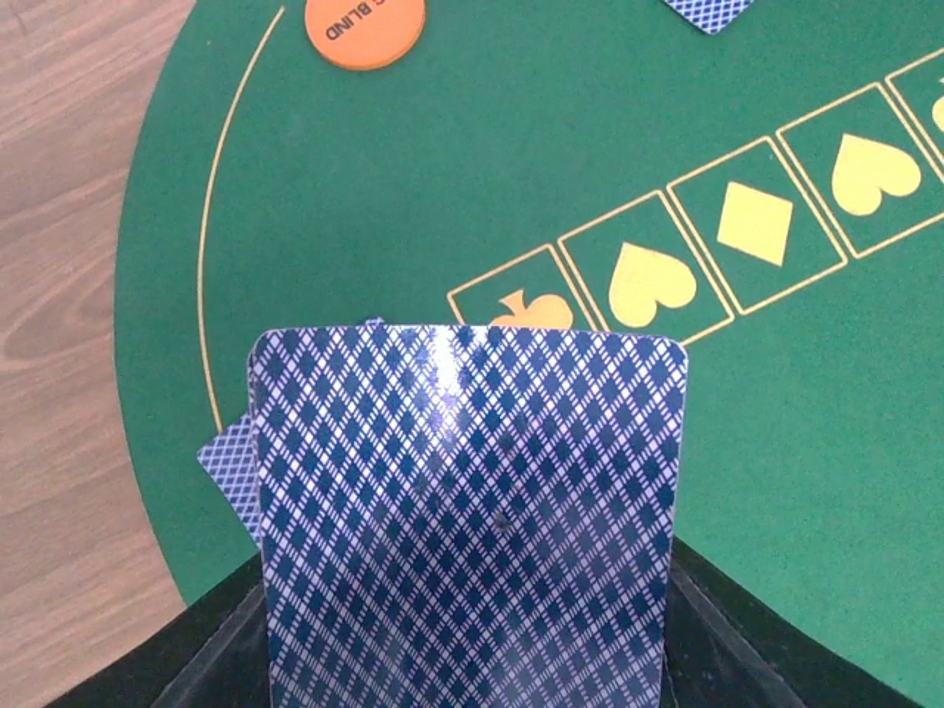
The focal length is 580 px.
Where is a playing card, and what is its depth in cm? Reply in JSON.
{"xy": [466, 483], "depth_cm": 7.8}
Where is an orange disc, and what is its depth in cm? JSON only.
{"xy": [362, 36], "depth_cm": 22.9}
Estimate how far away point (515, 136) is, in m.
0.222
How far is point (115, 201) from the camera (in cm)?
23.4
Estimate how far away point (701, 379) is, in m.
0.203
